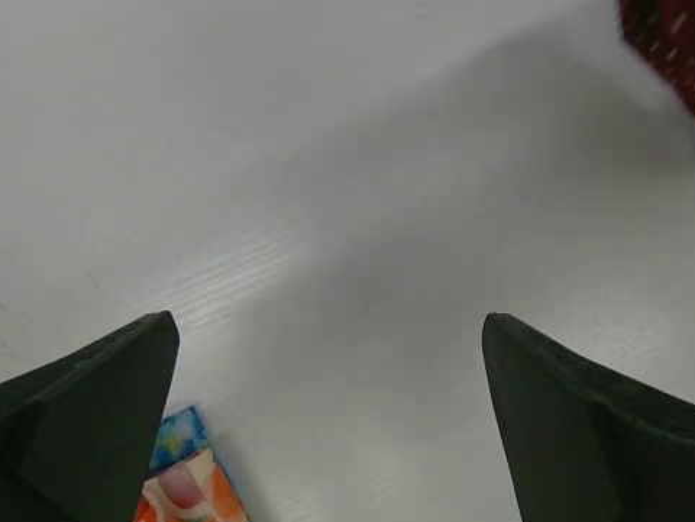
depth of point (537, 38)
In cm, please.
37.0 centimeters

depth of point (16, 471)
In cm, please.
7.9 centimeters

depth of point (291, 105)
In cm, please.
35.4 centimeters

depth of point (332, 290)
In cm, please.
35.1 centimeters

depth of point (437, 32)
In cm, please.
36.4 centimeters

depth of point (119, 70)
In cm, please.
34.5 centimeters

